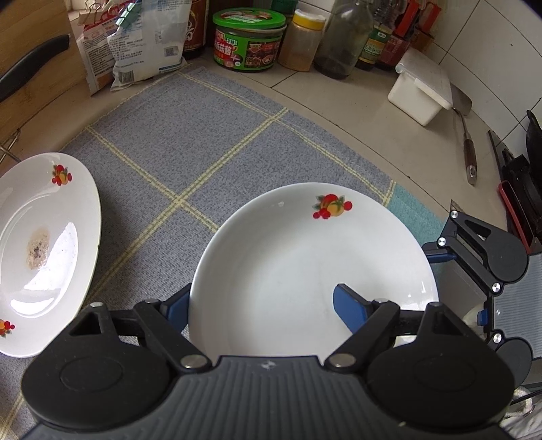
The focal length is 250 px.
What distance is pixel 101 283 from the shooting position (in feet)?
0.527

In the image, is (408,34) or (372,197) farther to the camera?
(408,34)

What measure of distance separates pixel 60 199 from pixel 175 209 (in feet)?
0.384

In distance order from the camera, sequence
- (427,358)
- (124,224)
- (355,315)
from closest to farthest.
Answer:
(427,358) → (355,315) → (124,224)

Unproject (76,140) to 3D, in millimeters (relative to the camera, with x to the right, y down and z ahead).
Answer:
(-213, -95, 208)

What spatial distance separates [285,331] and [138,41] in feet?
1.126

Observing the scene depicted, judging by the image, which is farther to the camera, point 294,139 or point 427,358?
point 294,139

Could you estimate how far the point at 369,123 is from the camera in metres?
0.315

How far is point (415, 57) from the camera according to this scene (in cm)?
36.2

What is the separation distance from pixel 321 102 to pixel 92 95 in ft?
1.047

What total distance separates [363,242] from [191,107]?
0.230 metres

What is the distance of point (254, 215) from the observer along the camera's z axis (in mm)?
157

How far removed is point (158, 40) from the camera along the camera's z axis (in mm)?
229

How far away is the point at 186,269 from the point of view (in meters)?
0.181

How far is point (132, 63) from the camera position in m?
0.232

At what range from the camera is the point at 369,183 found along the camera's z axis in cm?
25.8

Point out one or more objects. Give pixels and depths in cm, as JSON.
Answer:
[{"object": "grey checked cloth", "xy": [190, 135], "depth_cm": 23.8}]

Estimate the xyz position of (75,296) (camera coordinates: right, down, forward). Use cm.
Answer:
(-13.2, 4.8, 13.0)
